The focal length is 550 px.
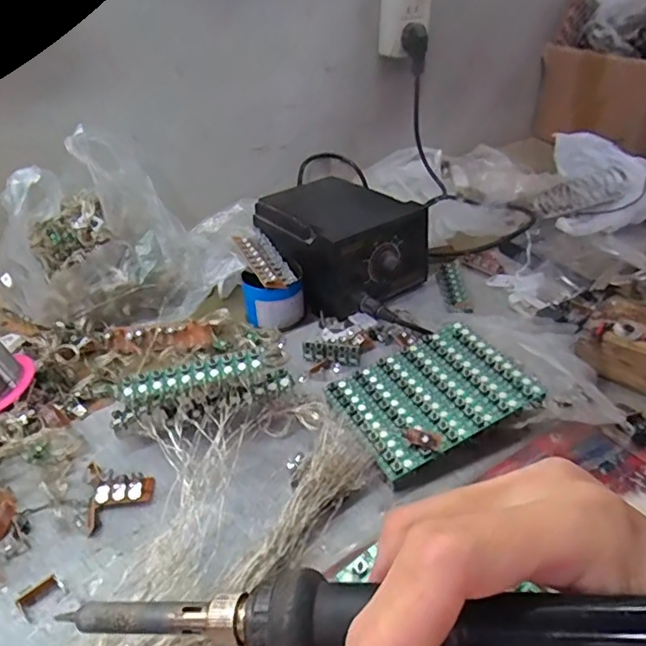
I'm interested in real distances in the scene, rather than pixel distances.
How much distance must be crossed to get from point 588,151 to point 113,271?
1.756ft

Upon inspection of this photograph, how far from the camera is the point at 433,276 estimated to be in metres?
0.559

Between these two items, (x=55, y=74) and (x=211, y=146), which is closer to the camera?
(x=55, y=74)

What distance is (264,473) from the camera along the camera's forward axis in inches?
14.79

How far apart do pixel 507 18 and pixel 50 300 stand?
66.6 cm

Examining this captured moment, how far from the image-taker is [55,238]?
49.3cm

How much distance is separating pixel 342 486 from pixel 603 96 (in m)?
0.641

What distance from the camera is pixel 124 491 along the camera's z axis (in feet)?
1.169

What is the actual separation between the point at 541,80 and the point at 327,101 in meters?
0.352

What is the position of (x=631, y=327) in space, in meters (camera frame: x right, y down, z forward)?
(0.238, 0.003, 0.430)

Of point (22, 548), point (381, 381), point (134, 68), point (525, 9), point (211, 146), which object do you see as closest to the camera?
point (22, 548)

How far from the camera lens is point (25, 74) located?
1.556ft

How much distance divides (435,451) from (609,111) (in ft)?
1.939

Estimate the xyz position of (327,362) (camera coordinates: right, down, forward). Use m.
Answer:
(0.003, 0.032, 0.453)

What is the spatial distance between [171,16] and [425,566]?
0.560m

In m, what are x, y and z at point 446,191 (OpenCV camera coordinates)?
(0.158, -0.170, 0.709)

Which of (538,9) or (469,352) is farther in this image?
(538,9)

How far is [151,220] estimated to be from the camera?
1.649ft

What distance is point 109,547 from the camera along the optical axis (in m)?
0.336

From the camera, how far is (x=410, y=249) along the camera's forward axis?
0.511 meters

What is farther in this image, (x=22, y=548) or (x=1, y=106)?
(x=1, y=106)

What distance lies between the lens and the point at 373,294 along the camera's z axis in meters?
0.506

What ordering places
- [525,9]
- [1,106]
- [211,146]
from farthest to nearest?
[525,9] → [211,146] → [1,106]
